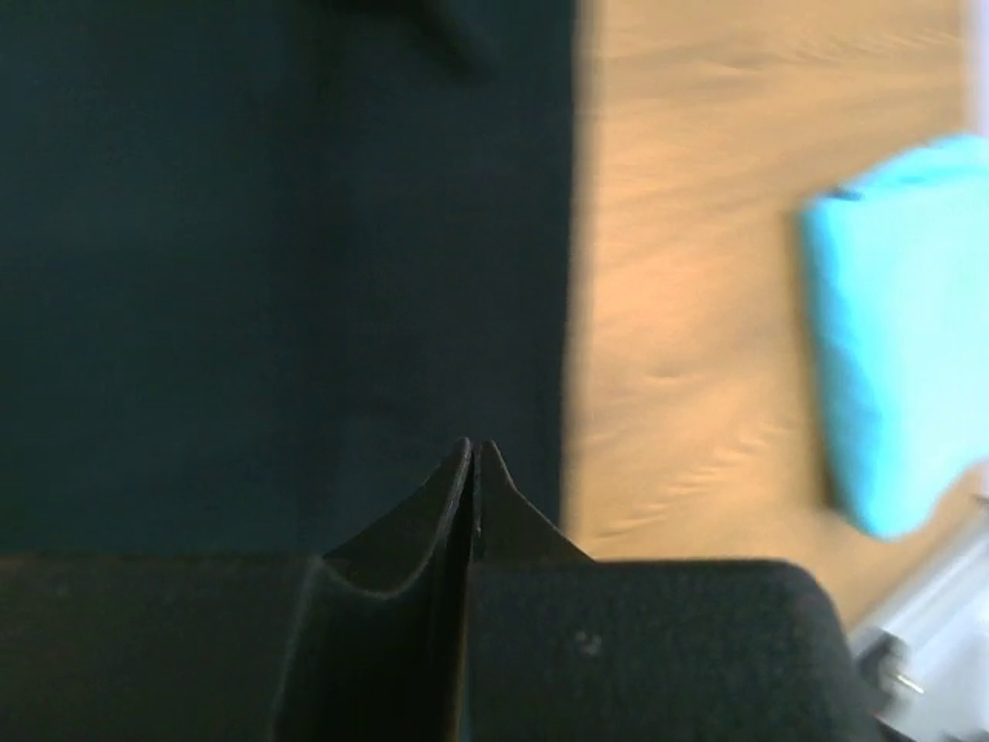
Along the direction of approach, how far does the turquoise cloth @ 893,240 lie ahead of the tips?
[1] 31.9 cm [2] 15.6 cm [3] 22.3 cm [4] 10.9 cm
3

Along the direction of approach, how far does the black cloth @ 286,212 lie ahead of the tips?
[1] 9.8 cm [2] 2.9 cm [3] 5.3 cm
1

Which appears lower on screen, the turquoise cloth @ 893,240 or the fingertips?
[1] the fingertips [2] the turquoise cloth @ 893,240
1

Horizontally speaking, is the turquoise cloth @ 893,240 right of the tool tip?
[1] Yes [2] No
1

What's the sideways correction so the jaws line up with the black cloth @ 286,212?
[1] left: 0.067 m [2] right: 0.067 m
1

